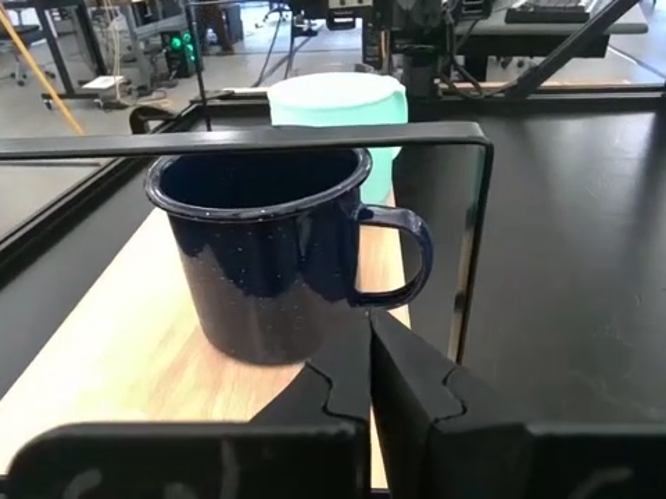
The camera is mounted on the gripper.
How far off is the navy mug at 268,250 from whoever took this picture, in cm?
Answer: Depth: 19.5 cm.
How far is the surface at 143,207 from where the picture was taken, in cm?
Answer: The depth is 48.4 cm.
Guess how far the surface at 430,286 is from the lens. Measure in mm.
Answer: Estimated at 346 mm.
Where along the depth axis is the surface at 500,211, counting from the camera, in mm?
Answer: 433 mm or so.
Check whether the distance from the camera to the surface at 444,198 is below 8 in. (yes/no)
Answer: No.
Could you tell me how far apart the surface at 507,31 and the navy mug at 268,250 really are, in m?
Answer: 0.944 m or so.
